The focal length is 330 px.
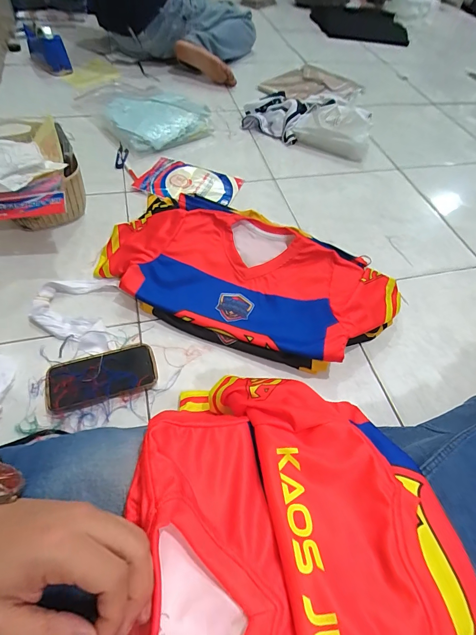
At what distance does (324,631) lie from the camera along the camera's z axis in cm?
23.9

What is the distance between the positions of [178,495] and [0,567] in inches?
5.24

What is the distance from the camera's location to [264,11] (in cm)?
120.6

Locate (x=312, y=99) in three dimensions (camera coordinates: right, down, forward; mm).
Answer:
(230, -676, 1017)

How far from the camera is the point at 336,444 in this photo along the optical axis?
0.34m

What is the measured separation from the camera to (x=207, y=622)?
25.2 cm

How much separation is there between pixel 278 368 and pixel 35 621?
439 millimetres

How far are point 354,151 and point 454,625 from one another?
94.1 centimetres

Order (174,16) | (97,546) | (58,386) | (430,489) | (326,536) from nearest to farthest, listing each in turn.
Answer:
1. (97,546)
2. (326,536)
3. (430,489)
4. (58,386)
5. (174,16)

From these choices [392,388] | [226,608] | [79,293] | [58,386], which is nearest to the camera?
[226,608]

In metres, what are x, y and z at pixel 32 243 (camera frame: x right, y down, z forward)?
(-0.432, -0.154, 0.688)

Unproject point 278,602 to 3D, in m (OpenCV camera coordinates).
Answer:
(0.032, 0.222, 0.256)

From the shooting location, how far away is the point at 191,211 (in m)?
0.67

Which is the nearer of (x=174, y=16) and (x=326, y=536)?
(x=326, y=536)

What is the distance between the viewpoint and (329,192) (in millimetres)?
806

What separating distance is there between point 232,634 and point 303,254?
544 millimetres

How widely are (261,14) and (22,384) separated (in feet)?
4.74

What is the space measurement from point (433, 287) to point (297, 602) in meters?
0.62

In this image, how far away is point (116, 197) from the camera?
805mm

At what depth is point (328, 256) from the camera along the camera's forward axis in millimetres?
625

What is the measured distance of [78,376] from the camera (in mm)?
527

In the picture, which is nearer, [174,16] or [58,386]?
[58,386]
